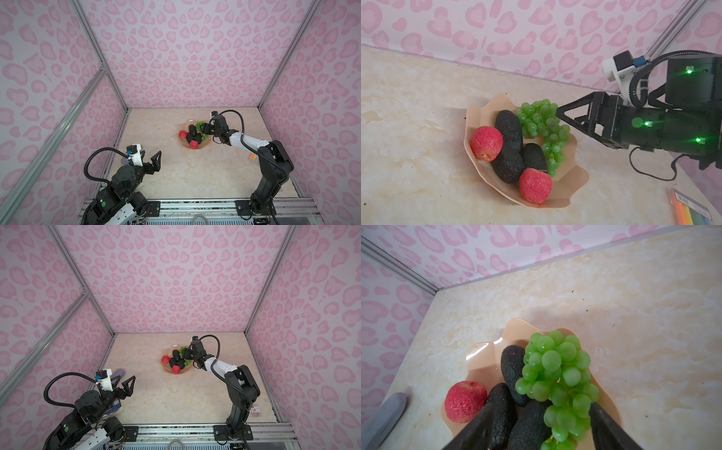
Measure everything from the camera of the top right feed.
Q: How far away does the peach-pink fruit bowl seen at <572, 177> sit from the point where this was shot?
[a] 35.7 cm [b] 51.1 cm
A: b
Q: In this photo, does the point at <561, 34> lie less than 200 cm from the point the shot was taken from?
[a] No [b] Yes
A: b
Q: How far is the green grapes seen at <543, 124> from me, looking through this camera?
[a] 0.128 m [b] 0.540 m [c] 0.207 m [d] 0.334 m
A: b
